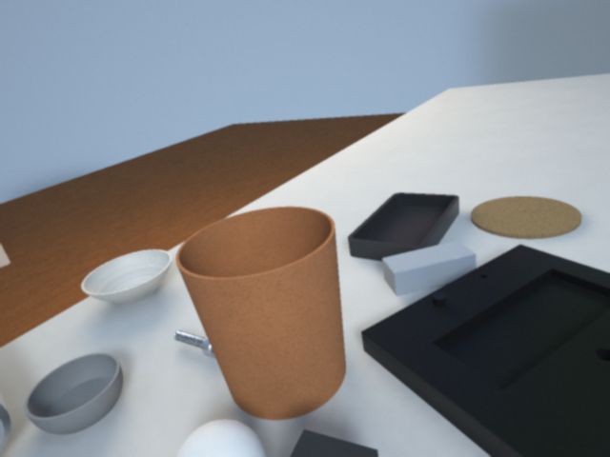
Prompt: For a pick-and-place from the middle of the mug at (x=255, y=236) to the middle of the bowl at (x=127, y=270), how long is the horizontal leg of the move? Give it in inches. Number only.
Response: 8.1

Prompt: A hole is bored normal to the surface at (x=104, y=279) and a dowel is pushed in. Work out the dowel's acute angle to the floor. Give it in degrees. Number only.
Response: 41

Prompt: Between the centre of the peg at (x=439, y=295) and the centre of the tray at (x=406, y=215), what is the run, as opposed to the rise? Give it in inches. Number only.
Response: 6.1

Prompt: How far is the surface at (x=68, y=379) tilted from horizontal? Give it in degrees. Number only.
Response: 73

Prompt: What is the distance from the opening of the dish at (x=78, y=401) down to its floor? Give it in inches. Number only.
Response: 0.7

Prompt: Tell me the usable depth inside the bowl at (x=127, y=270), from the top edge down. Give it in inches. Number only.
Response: 1.0

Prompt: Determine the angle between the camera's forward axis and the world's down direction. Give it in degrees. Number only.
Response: 67

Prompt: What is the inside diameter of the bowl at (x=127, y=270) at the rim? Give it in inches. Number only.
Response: 3.1

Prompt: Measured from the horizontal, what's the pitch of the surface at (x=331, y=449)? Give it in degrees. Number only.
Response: 0

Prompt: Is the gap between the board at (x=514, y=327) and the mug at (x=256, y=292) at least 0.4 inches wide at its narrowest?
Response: Yes.

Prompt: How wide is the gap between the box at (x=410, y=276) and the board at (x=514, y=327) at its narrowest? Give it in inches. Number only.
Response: 0.3

